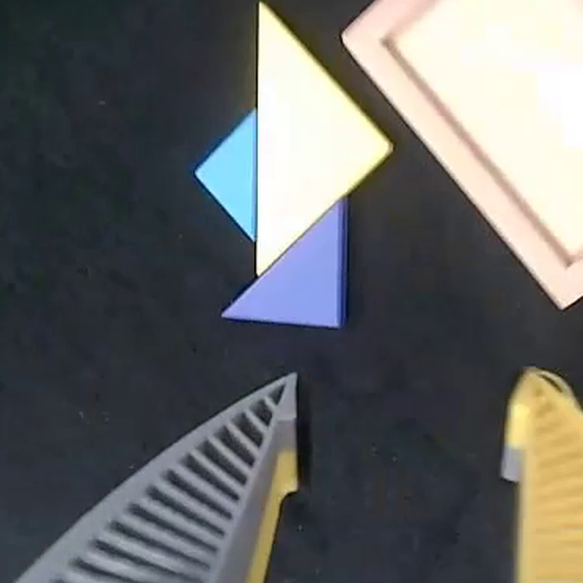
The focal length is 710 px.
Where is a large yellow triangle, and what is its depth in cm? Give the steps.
Position in the image: (319, 143)
Opposite edges: (257, 138), (385, 139)
Size in the image = sqrt((385 - 257)^2 + (139 - 138)^2) = 128 px
Physical size ≈ 4.8 cm
Depth = focal length * physical size / size in the image = 710 * 4.8 / 128 = 26.6 cm
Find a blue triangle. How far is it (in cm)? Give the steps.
Position in the image: (228, 170)
Opposite edges: (197, 176), (255, 176)
Size in the image = 255 - 197 = 58 px
Physical size ≈ 2.3 cm
Depth = focal length * physical size / size in the image = 710 * 2.3 / 58 = 28.2 cm
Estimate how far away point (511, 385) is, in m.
0.26
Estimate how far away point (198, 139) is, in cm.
27.2
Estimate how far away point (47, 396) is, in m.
0.31
